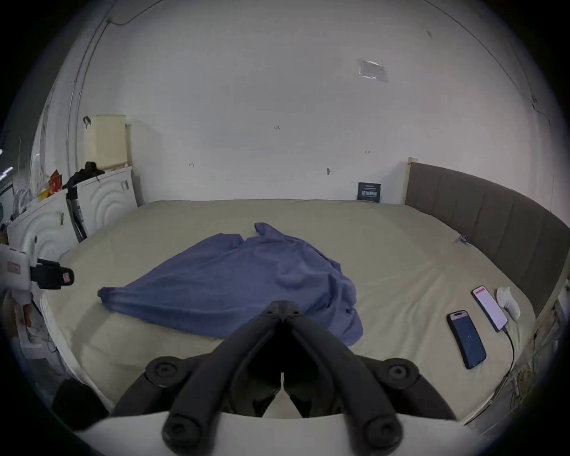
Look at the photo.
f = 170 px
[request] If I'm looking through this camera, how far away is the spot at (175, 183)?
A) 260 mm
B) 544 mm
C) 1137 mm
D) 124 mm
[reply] C
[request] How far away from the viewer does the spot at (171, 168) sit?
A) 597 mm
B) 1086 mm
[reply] B
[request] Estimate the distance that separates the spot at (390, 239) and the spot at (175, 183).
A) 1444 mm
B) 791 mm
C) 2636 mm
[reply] A
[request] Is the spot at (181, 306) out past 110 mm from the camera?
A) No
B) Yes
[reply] B
